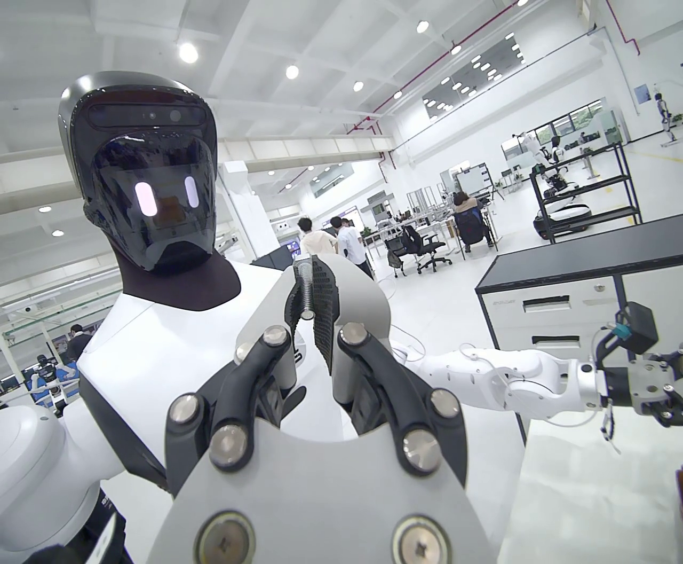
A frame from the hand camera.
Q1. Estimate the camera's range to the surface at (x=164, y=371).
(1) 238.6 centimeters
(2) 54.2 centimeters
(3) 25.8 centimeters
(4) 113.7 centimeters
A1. (3) 25.8 centimeters

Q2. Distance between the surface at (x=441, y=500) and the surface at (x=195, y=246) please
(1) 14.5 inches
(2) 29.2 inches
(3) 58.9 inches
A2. (1) 14.5 inches

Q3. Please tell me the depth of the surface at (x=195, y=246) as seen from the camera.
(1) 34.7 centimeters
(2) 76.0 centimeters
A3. (1) 34.7 centimeters

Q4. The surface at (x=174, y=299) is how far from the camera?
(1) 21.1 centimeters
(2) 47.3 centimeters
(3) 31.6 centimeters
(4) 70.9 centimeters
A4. (3) 31.6 centimeters

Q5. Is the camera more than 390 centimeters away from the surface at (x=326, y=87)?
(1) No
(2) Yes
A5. (2) Yes

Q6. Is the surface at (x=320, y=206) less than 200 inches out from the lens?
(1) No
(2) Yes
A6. (1) No

